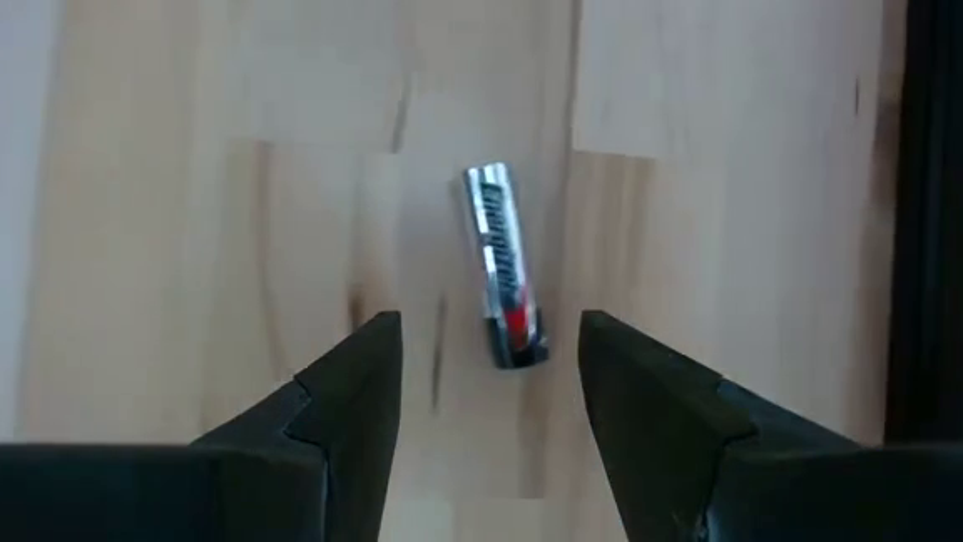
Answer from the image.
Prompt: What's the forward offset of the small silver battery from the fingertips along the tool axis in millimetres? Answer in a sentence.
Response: The small silver battery is 24 millimeters ahead.

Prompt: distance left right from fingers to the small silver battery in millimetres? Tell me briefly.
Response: 8 millimeters to the right.

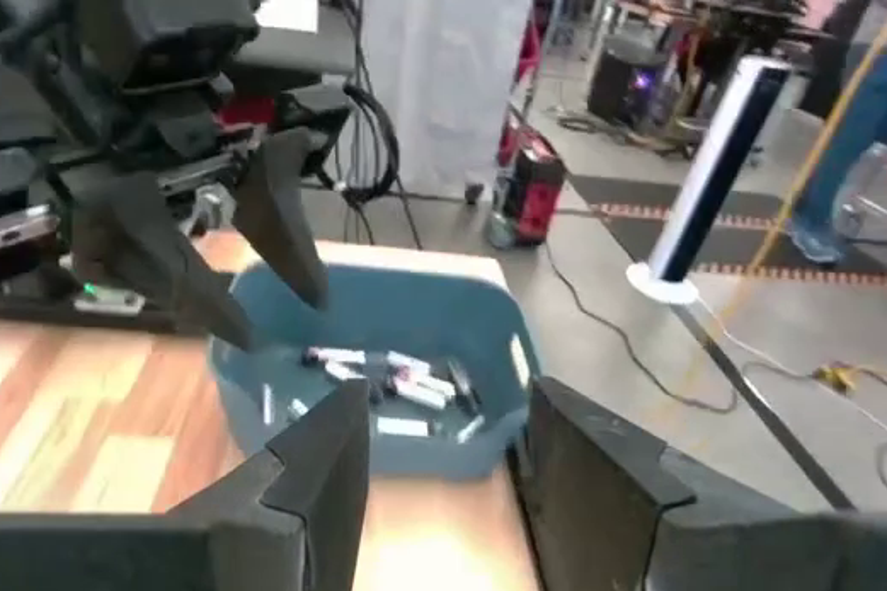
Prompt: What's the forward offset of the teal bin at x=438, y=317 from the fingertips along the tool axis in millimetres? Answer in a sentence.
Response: The teal bin is 313 millimeters ahead.

